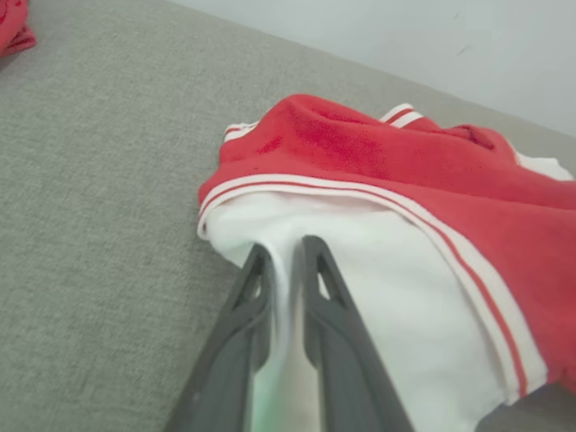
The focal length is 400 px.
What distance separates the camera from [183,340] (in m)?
0.156

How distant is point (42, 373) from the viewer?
0.448ft

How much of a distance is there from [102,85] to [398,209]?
0.196 metres

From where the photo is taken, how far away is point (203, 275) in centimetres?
17.5

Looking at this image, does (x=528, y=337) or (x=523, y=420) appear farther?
(x=523, y=420)

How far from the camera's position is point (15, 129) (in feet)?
0.659

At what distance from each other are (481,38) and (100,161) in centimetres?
52.0

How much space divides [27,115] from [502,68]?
571 mm

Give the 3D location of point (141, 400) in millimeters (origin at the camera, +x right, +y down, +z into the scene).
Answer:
(-53, 67, 140)

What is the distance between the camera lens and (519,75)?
555mm

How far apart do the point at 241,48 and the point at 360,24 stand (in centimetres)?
27.1

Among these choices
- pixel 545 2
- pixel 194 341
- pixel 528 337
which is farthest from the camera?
pixel 545 2

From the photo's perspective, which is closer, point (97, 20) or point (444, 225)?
point (444, 225)

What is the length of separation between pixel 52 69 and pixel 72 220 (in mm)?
121

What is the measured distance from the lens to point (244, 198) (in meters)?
0.149

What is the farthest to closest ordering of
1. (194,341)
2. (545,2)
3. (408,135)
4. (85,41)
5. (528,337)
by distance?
(545,2), (85,41), (408,135), (194,341), (528,337)

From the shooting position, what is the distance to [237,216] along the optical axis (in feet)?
0.469

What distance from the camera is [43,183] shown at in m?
0.184

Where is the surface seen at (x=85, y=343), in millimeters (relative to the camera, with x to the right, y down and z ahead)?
(-76, 48, 146)

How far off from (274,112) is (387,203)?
0.099 m

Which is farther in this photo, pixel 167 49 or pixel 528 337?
pixel 167 49

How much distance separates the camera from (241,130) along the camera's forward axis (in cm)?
22.3

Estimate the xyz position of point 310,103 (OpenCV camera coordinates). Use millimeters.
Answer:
(12, -60, 218)
